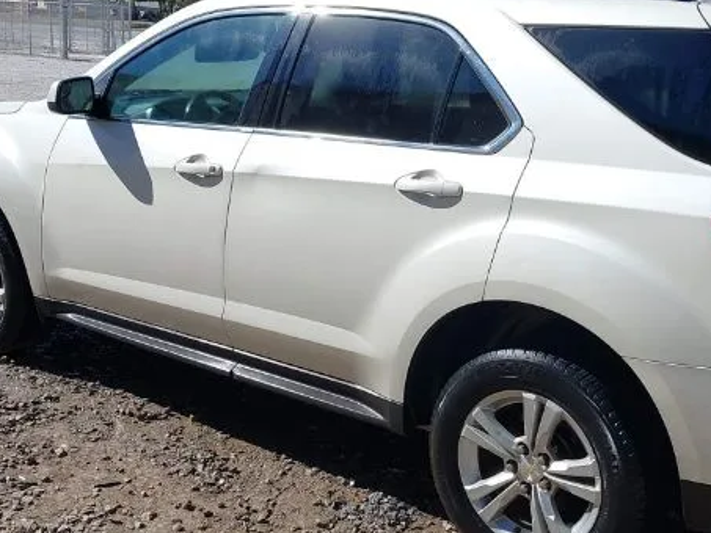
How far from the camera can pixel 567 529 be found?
3115 millimetres

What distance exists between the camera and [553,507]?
3142mm

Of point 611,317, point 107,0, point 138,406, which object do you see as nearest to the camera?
point 611,317

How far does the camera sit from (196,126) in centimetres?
416

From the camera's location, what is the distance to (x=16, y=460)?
4131 millimetres

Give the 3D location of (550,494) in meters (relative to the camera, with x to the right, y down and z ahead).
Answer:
(0.59, 0.69, 3.15)

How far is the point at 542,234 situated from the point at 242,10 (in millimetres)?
1776

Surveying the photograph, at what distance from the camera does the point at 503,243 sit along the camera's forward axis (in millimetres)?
3108

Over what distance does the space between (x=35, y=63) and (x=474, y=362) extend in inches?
1084

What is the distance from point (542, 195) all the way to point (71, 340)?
320cm

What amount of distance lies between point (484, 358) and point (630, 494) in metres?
0.60

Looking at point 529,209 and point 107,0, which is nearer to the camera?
point 529,209

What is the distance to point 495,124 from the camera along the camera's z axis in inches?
129

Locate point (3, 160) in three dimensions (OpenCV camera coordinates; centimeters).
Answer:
(-157, -48, 487)

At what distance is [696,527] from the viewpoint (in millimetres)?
2914

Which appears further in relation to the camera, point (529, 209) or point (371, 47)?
point (371, 47)

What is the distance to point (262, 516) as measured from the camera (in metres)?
3.72

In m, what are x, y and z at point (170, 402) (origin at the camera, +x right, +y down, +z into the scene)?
(-0.82, 0.60, 4.74)

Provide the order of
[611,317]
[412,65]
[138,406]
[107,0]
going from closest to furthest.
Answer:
[611,317] < [412,65] < [138,406] < [107,0]

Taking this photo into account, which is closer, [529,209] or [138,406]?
[529,209]

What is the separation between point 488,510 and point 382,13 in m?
1.74

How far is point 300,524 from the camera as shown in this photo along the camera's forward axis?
3.66 m

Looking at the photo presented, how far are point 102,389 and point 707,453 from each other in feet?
9.67
